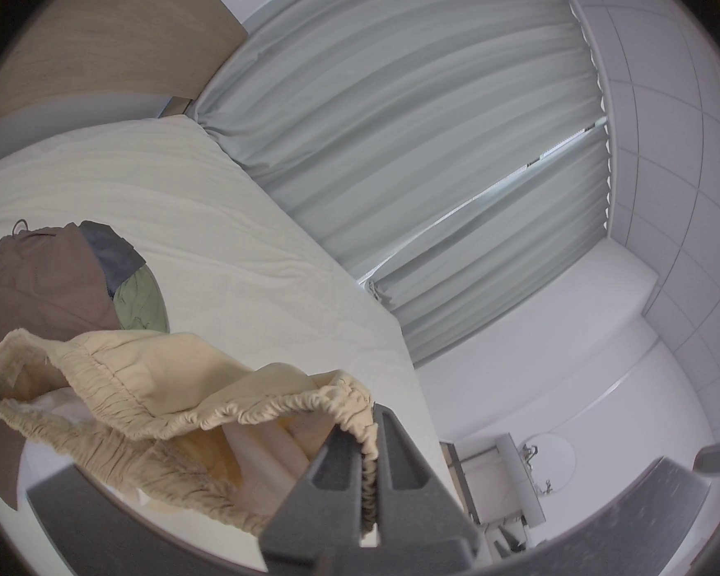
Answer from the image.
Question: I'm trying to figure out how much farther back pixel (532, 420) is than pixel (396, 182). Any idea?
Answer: Approximately 0.52 metres.

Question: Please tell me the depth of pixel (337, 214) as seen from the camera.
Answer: That's 1.20 metres.

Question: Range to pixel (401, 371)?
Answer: It's roughly 1.19 metres from the lens.

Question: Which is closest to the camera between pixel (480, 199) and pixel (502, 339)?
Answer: The nearer one is pixel (480, 199).

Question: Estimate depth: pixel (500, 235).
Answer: 1.37 metres or so.

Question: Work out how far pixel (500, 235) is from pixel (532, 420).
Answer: ~2.01 metres

